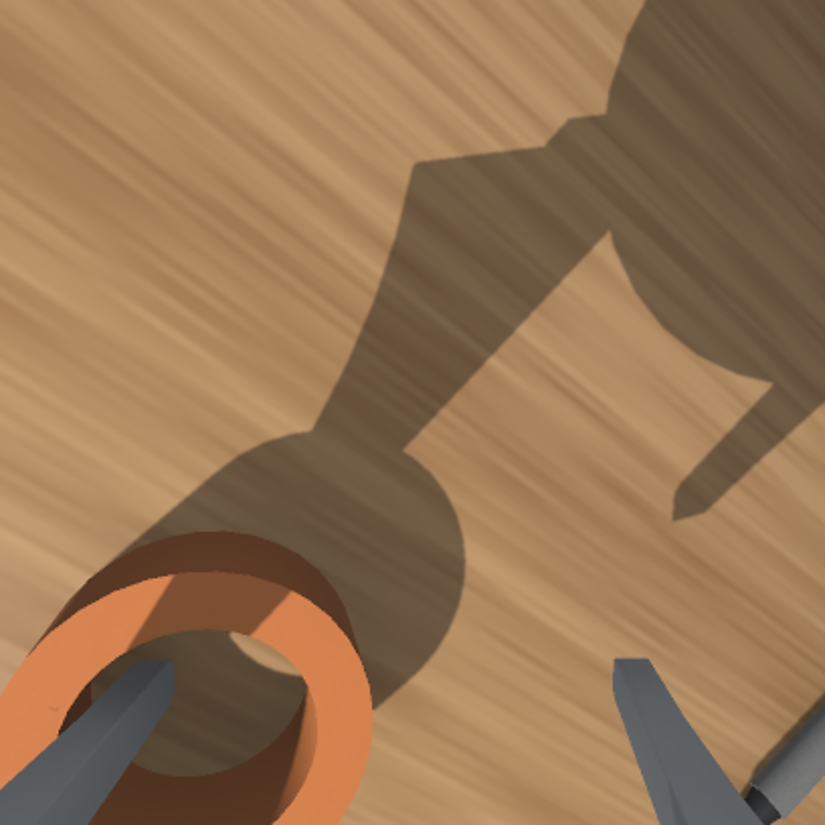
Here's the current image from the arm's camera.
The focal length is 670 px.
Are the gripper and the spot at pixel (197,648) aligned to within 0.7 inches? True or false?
false
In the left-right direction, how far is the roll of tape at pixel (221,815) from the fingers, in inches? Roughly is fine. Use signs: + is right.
-1
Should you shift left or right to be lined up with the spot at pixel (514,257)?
right
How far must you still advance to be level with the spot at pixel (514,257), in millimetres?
25
